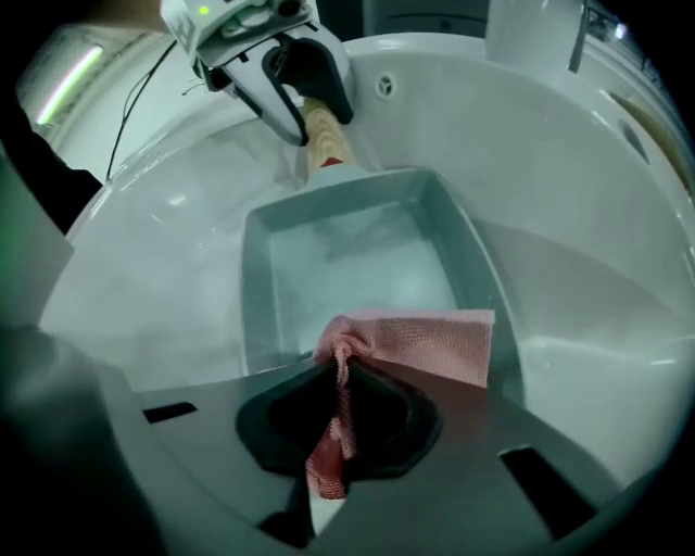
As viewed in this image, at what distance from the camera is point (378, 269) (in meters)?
0.130

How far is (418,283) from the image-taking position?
12.3cm

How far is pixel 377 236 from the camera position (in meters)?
0.138

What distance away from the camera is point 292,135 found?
0.398ft

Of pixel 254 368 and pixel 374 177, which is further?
pixel 374 177

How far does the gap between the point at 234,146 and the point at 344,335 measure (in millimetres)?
241

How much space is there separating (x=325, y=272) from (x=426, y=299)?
83 millimetres

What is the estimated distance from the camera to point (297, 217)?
0.452 feet

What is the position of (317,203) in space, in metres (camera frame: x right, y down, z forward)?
(-0.024, -0.059, 0.130)

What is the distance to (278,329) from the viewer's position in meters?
0.121

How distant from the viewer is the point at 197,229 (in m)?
0.170

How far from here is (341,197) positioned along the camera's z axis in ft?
0.423

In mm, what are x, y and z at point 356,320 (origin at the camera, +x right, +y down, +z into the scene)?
(7, 33, 113)

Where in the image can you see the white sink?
(586, 251)

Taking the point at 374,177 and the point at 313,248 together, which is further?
the point at 313,248

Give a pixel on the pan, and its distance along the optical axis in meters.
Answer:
(357, 272), 0.131 meters

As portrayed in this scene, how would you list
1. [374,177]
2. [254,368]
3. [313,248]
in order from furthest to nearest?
[313,248]
[374,177]
[254,368]

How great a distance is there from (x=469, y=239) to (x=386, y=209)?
77 millimetres

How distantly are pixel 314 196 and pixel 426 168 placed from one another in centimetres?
9.6
